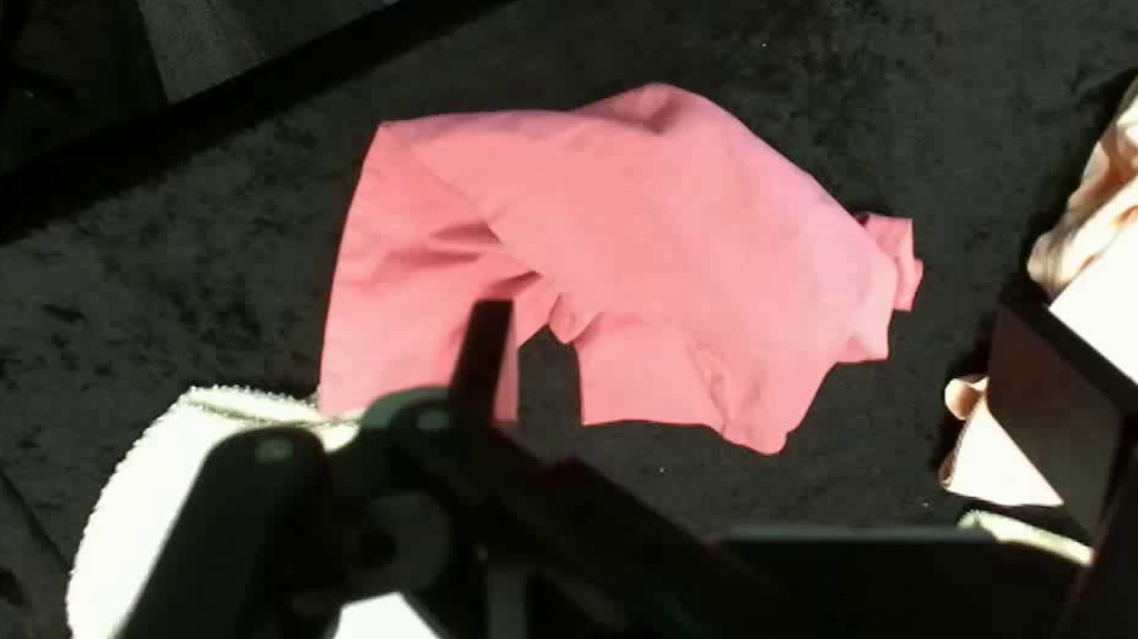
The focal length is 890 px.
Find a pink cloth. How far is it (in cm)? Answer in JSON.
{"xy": [683, 252], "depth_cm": 39.0}
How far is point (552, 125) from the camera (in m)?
0.379
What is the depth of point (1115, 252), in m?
0.457
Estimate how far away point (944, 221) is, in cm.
47.6
